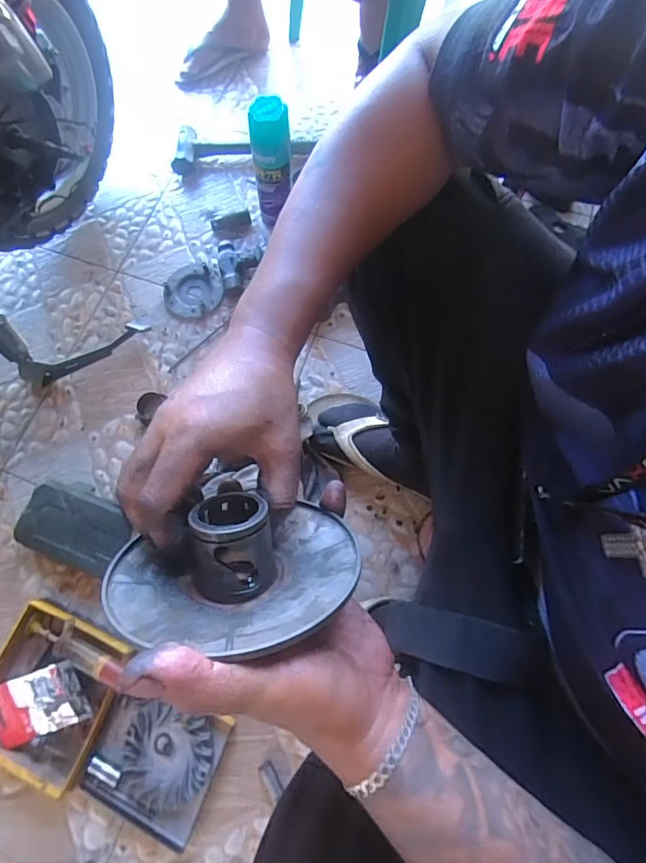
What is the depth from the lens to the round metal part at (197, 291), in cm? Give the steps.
Edges: (163, 290), (224, 290)
Real size parallel to the image plane ~ 11.5 cm
Apparent size = 224 - 163 = 61 px
Focal length ~ 480 px
Distance from the camera = focal length * real size / apparent size = 480 * 11.5 / 61 = 90.5 cm
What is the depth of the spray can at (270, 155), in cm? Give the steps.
Edges: (260, 96), (271, 230)
Real size parallel to the image plane ~ 24.2 cm
Apparent size = sqrt((271 - 260)**2 + (230 - 96)**2) = 134 px
Distance from the camera = focal length * real size / apparent size = 480 * 24.2 / 134 = 86.7 cm
